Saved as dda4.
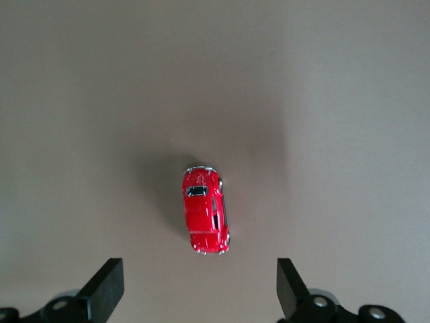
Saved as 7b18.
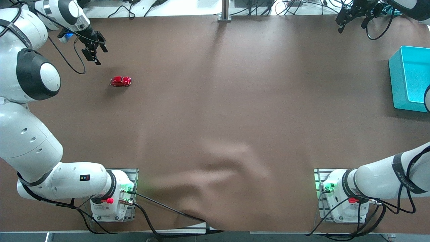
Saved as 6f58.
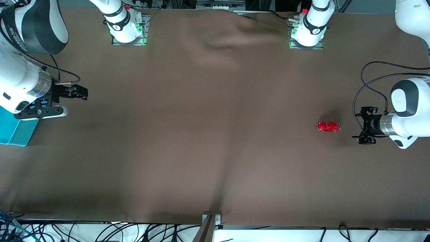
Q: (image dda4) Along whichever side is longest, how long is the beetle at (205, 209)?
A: Around 4.0 inches.
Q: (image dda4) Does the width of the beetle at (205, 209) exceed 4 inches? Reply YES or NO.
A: NO.
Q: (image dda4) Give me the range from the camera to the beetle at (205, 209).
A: Around 11.0 inches.
